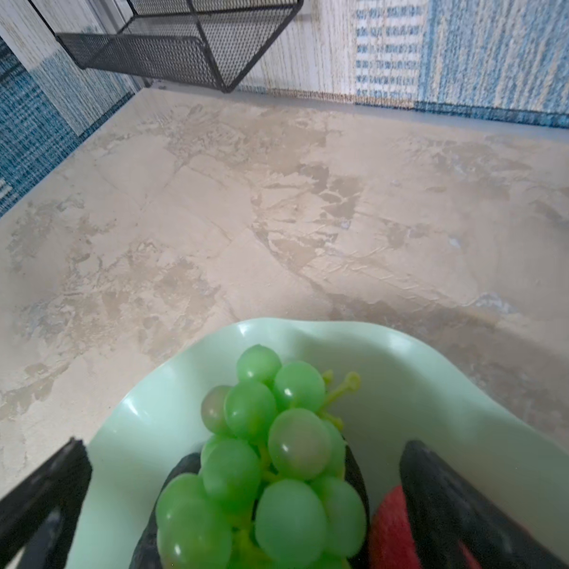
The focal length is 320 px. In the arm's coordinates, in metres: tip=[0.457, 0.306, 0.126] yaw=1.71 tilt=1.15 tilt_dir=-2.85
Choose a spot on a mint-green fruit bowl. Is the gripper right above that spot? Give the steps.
Mint-green fruit bowl: pixel (416, 399)
Going straight down, the gripper lands at: (251, 469)
Offset right in the picture ≈ 0.059 m
Offset up in the picture ≈ 0.026 m
Picture right, in the arm's axes = (cos(yaw), sin(yaw)) = (cos(1.71), sin(1.71)) = (-0.139, 0.990)
Picture up, in the arm's axes = (-sin(yaw), cos(yaw)) = (-0.990, -0.139)
Move = offset right * picture right + offset up * picture up = 0.059 * (-0.139, 0.990) + 0.026 * (-0.990, -0.139) = (-0.034, 0.055) m
Goal = tip + move = (0.457, 0.306) + (-0.034, 0.055) = (0.423, 0.361) m
Length of the move = sqrt((-0.034)^2 + 0.055^2) = 0.065 m
Lined up (within 0.02 m)? 0.065 >= 0.02, so no
